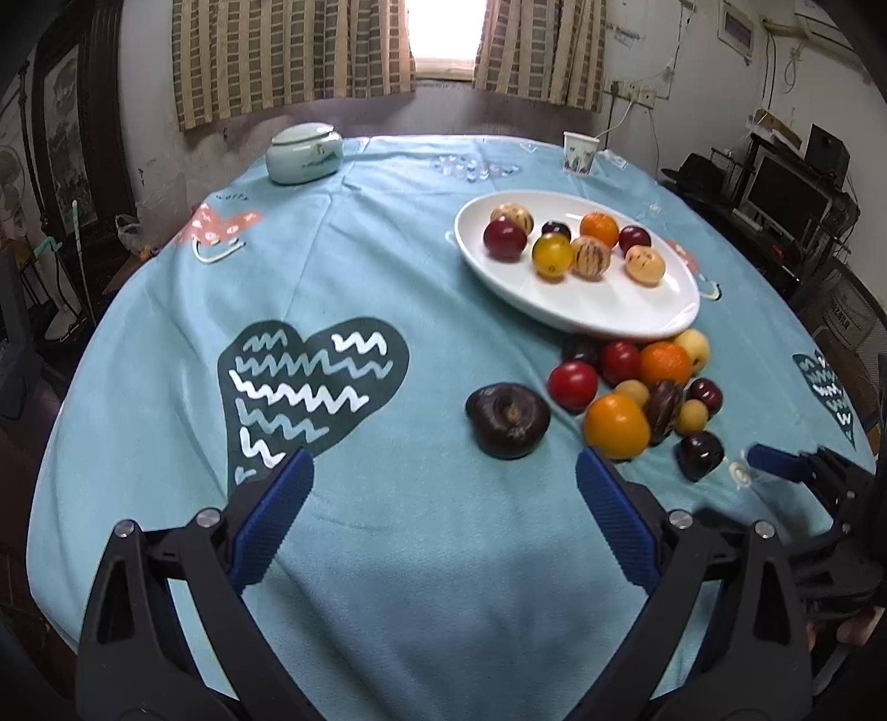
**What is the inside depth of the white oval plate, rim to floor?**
0.029 meters.

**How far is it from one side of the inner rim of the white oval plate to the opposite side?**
0.247 meters.

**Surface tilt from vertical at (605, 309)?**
90°.

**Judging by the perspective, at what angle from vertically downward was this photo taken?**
41°.

